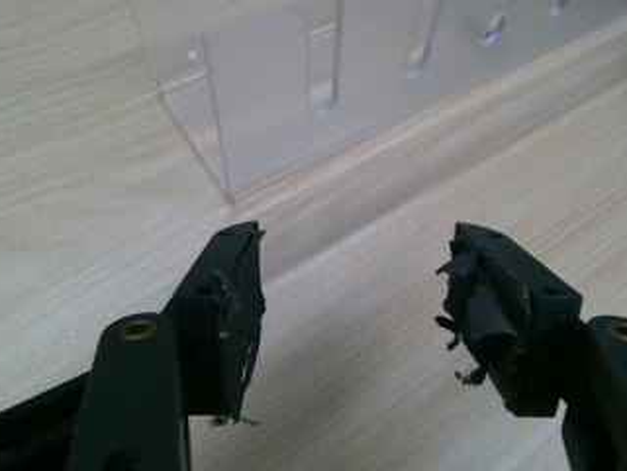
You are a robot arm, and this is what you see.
Check whether the spot at pixel (175, 34) lies at a greater depth than the spot at pixel (185, 295).
(a) Yes
(b) No
Answer: a
distance camera the spot at pixel (61, 279)
(a) 8.3 cm
(b) 13.8 cm
(c) 22.9 cm
(d) 37.9 cm
Answer: b
Would you say the spot at pixel (371, 281) sits under 20 cm away from the camera?
(a) No
(b) Yes
Answer: b
The spot at pixel (245, 152) is how far from the camera?
(a) 27.6 cm
(b) 18.9 cm
(c) 40.2 cm
(d) 13.0 cm
Answer: d
Less than 8 cm from the camera: is that where the spot at pixel (95, 181) is?
(a) Yes
(b) No
Answer: b
how far away is the spot at pixel (95, 181) from the spot at pixel (245, 152)
(a) 17.6 cm
(b) 6.5 cm
(c) 10.7 cm
Answer: b
distance camera the spot at pixel (394, 212)
(a) 15.8 cm
(b) 28.8 cm
Answer: a
